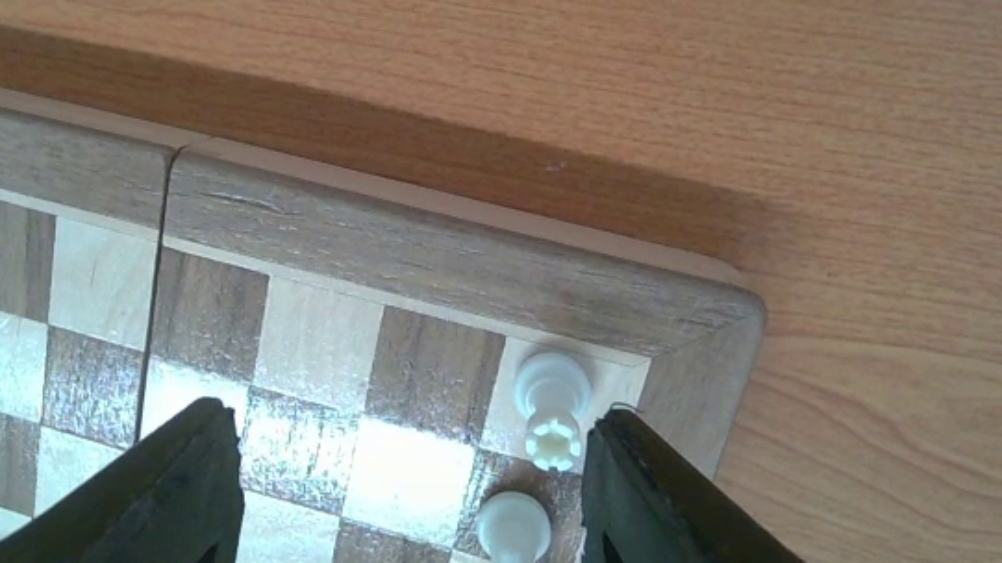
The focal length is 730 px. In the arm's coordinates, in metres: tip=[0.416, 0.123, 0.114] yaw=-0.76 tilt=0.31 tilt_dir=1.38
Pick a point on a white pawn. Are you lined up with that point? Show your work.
White pawn: at (513, 530)
Spot straight below the gripper: (476, 275)
Offset right in the picture ≈ 0.011 m
Offset up in the picture ≈ -0.059 m
Picture right, in the arm's axes = (cos(yaw), sin(yaw)) = (cos(-0.76), sin(-0.76)) = (0.725, -0.689)
Picture up, in the arm's axes = (-sin(yaw), cos(yaw)) = (0.689, 0.725)
Move = offset right × picture right + offset up × picture up = 0.011 × (0.725, -0.689) + (-0.059) × (0.689, 0.725) = (-0.033, -0.050) m
Target = tip + move = (0.416, 0.123) + (-0.033, -0.050) = (0.383, 0.073) m
Length of the move = √((-0.033)² + (-0.050)²) = 0.060 m
Lined up (within 0.02 m)? 0.060 ≥ 0.02, so no
